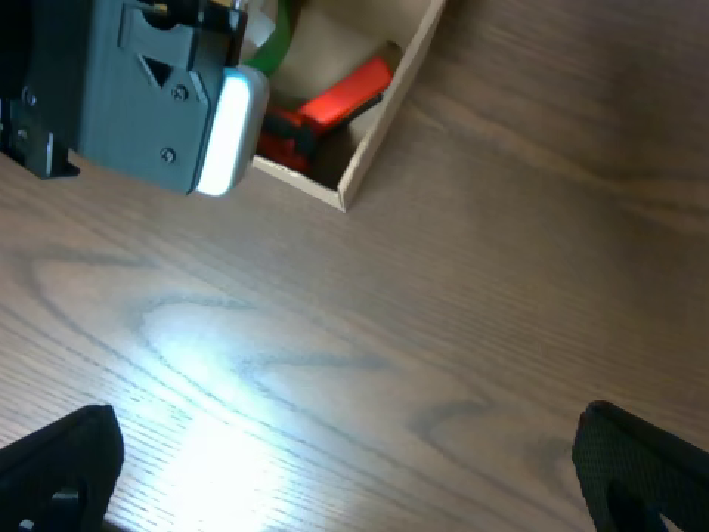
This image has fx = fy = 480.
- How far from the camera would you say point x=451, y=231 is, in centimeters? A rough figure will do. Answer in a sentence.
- Point x=451, y=231 lies at roughly 36 centimetres from the camera.
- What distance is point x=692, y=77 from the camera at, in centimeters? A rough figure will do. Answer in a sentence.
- Seen from the camera, point x=692, y=77 lies at a depth of 36 centimetres.
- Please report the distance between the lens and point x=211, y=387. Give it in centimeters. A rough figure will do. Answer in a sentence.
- The distance from the camera to point x=211, y=387 is 37 centimetres.
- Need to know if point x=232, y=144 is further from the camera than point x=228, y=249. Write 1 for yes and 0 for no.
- 0
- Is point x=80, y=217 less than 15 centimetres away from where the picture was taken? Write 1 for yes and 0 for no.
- 0
